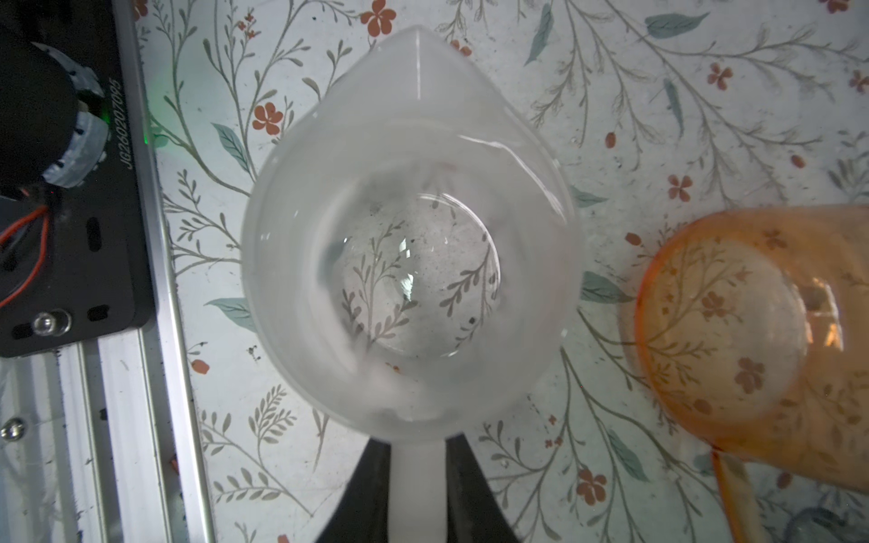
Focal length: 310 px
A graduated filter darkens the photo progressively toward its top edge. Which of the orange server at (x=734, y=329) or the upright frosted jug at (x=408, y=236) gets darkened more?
The upright frosted jug

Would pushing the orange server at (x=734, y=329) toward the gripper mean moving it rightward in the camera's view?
No

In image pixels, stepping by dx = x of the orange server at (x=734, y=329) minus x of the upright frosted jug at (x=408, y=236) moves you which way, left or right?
Right

